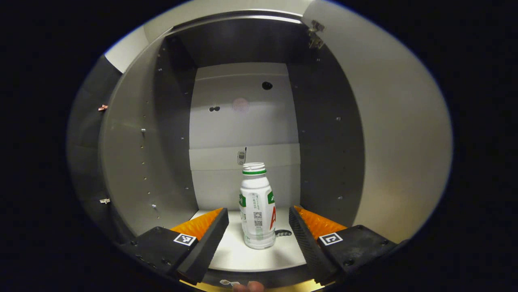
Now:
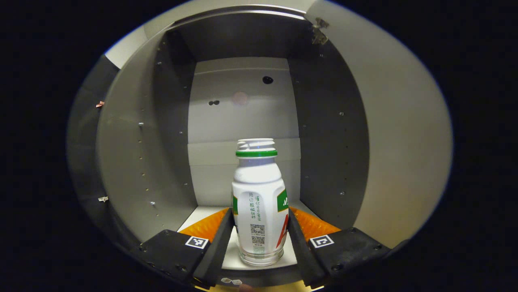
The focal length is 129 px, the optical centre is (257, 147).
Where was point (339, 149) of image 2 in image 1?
[336, 153]
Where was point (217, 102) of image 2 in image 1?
[217, 108]
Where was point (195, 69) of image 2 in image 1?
[196, 76]
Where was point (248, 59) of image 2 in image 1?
[248, 65]
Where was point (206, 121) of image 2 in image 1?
[207, 127]
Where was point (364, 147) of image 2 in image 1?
[360, 152]
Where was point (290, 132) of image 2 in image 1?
[289, 137]
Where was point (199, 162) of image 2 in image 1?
[200, 166]
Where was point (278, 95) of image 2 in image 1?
[277, 101]
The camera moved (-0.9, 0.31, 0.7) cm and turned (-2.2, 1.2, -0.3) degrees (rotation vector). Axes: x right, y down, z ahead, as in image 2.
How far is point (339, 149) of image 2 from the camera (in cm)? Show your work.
Same point in image 1: (336, 153)
Lens distortion: too large to triangulate
Depth ≈ 21.4 cm
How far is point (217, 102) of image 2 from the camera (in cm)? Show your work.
Same point in image 1: (217, 108)
Lens distortion: too large to triangulate
Depth ≈ 38.1 cm
